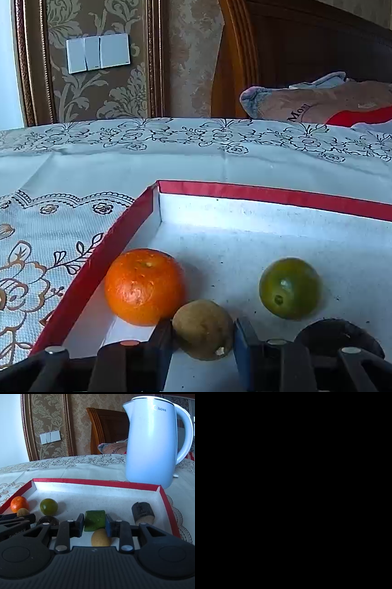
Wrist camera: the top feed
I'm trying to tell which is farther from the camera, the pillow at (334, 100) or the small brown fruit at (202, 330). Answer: the pillow
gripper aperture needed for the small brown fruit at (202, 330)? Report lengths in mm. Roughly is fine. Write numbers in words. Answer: twenty-six millimetres
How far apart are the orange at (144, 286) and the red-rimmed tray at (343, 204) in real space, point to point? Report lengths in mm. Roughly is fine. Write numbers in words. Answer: one hundred fifty millimetres
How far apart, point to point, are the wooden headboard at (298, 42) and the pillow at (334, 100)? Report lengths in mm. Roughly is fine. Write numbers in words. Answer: three hundred twenty-five millimetres
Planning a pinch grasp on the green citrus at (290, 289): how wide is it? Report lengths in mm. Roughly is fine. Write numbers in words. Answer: thirty-three millimetres
